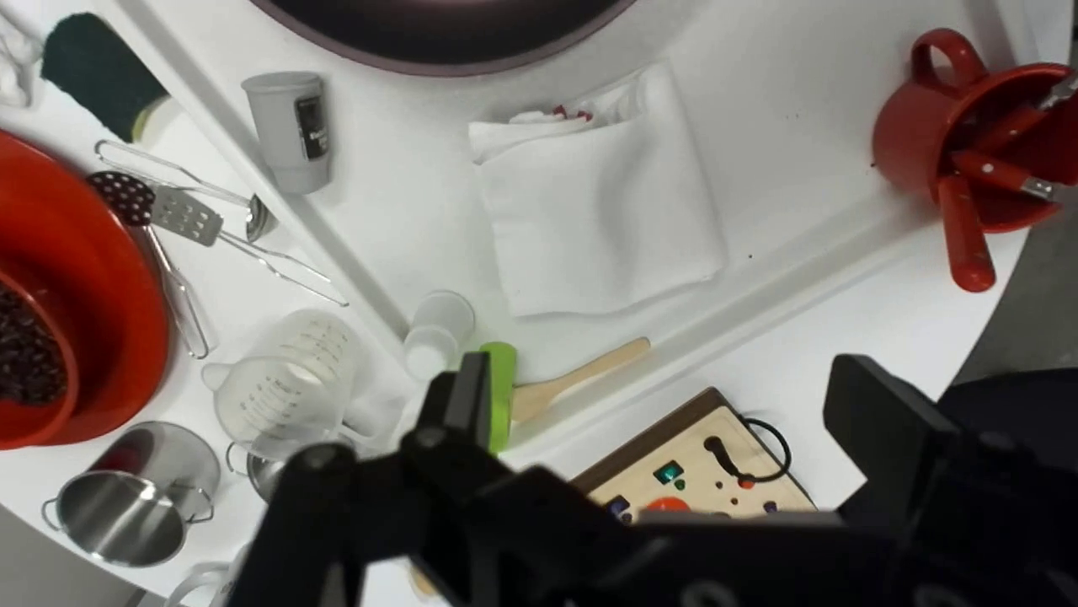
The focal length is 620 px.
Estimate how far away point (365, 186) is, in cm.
42.8
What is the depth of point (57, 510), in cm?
46.9
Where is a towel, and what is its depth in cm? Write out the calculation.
Pixel: (603, 218)
Edge pixels: (492, 237), (705, 168)
Apparent size = √((705 − 492)² + (237 − 168)²) = 224 px
True size ≈ 14.9 cm
Depth = focal length × true size ÷ apparent size = 620 × 14.9 ÷ 224 = 41.2 cm
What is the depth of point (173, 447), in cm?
49.4
